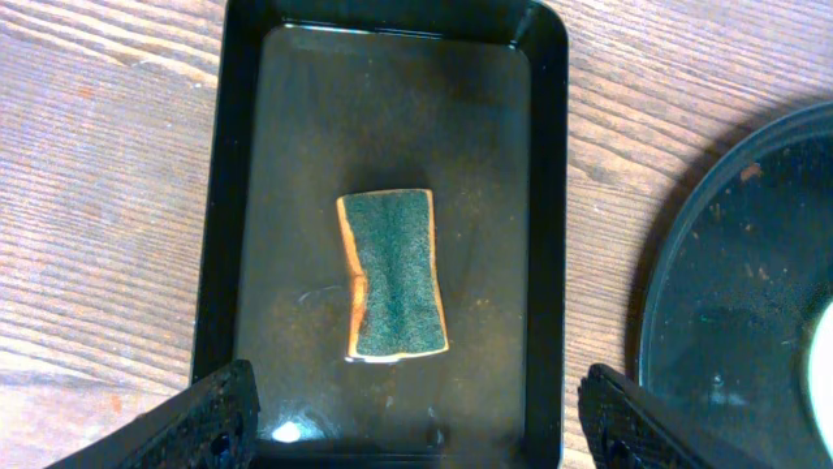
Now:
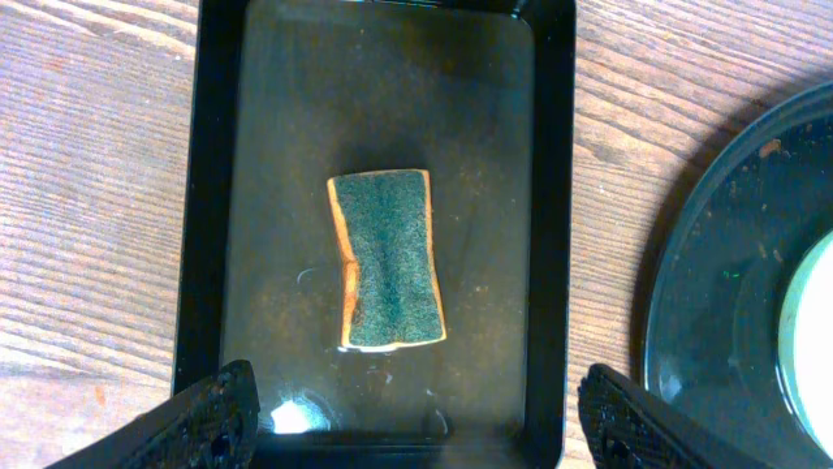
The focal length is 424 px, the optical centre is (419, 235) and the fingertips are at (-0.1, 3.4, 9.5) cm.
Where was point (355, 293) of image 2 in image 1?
[363, 305]
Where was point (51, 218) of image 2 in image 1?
[76, 233]
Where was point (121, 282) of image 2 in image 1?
[141, 294]
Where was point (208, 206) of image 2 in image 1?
[225, 223]
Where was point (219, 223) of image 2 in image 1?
[234, 239]
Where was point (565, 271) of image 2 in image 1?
[561, 284]
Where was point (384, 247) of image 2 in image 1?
[390, 261]
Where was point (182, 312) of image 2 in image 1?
[199, 323]
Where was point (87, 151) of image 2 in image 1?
[112, 171]
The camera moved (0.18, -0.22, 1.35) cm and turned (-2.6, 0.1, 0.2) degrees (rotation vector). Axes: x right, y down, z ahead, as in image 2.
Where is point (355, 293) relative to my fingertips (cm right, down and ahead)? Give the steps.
Match in image 1: (363, 305)
Lens distortion: small
Corrected for the turn = (363, 305) rotated by (2.6, -0.1, -0.2) degrees = (363, 286)
Shift in x = 363 - 355 = 8 px, too small to triangulate
Depth ≈ 21.4 cm
Right of the camera = (x - centre x) * depth / focal length = (355 - 419) * 21.4 / 424 = -3.2 cm
Down from the camera = (y - centre y) * depth / focal length = (293 - 235) * 21.4 / 424 = 2.9 cm
From the fingertips = (right, down, depth) - fingertips = (-3.2, 2.9, 21.4) - (-0.1, 3.4, 9.5) = (-3.1, -0.5, 11.9) cm
Between the fingers? no
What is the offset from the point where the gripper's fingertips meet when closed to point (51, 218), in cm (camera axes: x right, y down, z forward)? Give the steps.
Match in image 1: (76, 233)
Lens distortion: small
Corrected for the turn = (76, 233) rotated by (2.6, -0.1, -0.2) degrees = (74, 215)
Shift in x = 74 - 51 = 23 px
Pixels from centre = 74 - 419 = -345 px
Depth = (focal length * move right - pixels from centre * move ahead) / shift = (424 * 0.18 - (-345) * 1.35) / 23 = (76.32 - (-465.75)) / 23 = 542.07 / 23 = 23.6 cm
Right of the camera ≈ -20.8 cm
Down from the camera ≈ -1.0 cm
From the fingertips = (right, down, depth) - fingertips = (-20.8, -1.0, 23.6) - (-0.1, 3.4, 9.5) = (-20.7, -4.4, 14.1) cm
Between the fingers? no
